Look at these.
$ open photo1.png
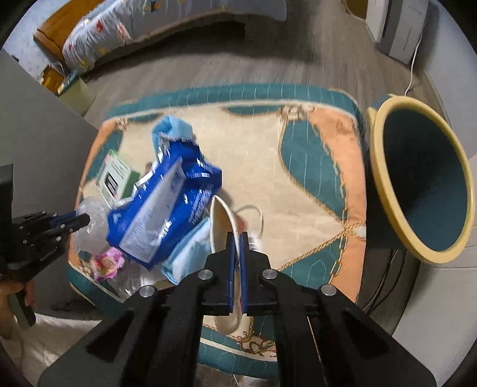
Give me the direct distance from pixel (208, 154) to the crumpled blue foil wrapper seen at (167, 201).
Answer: 99 mm
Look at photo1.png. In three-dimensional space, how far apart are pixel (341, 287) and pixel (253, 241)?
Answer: 116 mm
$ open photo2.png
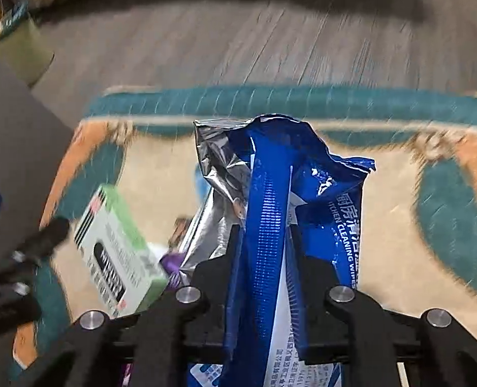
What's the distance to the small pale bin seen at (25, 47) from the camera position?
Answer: 900 mm
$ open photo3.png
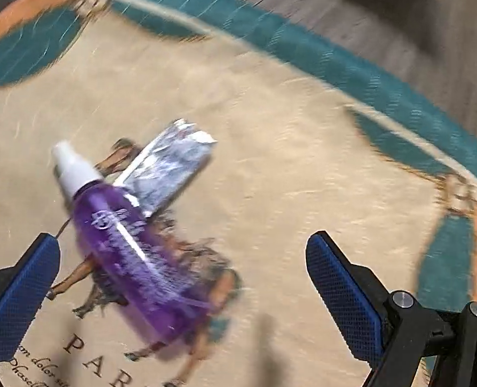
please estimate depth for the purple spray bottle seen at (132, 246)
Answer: 134 mm
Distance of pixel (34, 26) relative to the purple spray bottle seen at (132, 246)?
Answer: 213 mm
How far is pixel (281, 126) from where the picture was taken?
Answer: 188 mm
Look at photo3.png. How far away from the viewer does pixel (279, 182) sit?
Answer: 180 mm
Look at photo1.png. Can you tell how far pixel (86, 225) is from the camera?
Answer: 184 mm
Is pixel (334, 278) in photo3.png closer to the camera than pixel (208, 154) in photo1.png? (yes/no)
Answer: yes
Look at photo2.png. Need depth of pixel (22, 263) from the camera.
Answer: 138 mm
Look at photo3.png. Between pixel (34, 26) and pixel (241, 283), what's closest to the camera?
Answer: pixel (241, 283)
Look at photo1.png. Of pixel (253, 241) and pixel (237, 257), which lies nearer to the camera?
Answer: pixel (237, 257)
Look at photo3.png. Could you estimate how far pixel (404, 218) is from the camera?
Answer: 177 mm
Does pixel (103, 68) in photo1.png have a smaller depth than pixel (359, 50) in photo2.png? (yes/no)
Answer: no
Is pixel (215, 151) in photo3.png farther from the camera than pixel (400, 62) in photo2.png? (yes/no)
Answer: no
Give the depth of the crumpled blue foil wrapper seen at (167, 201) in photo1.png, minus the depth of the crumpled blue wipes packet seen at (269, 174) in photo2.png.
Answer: 53 mm
